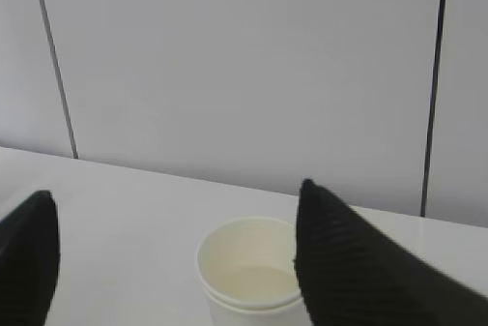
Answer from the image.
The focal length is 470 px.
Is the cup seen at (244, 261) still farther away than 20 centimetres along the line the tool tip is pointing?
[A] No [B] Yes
A
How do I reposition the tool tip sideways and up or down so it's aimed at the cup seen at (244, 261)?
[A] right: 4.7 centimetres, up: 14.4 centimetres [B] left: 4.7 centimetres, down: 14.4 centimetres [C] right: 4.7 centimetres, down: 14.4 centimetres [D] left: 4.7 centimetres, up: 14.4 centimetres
C
